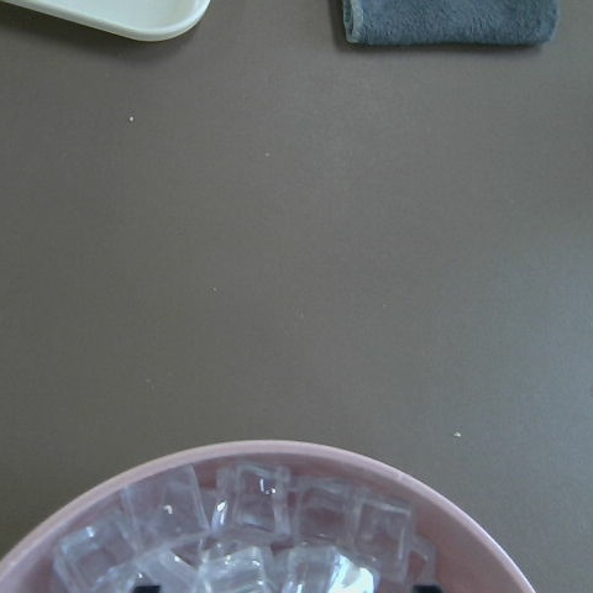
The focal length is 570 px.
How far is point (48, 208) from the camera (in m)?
0.275
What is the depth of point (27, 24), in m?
0.291
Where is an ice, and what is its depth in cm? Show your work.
Pixel: (252, 512)
Edge pixels: (216, 503), (287, 503)
Apparent size = 287 - 216 = 71 px
Real size ≈ 2.4 cm
Depth = focal length * real size / apparent size = 570 * 2.4 / 71 = 19.3 cm
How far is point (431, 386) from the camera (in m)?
0.284
